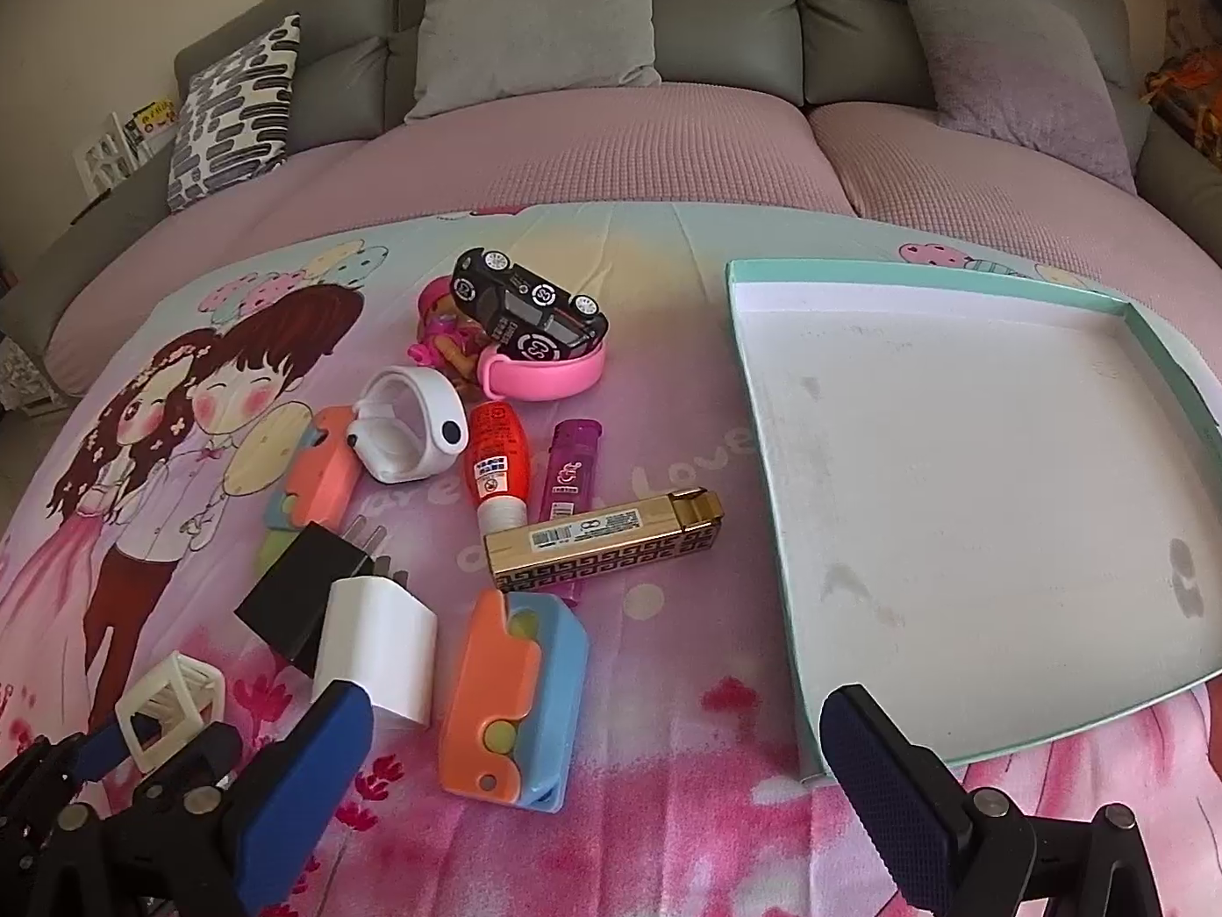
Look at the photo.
Q1. Going by the image alone, is the teal-rimmed tray located at 992,509 on the right or the left of the red glue bottle?
A) left B) right
A1. B

Q2. Please say whether the gold box located at 605,541 is narrow enough for gripper fingers that open to 0.01 m.
A) No B) Yes
A2. A

Q3. The teal-rimmed tray located at 992,509 is fixed in place; which horizontal direction should the black toy car be shifted to reach it?
A) left B) right
A3. B

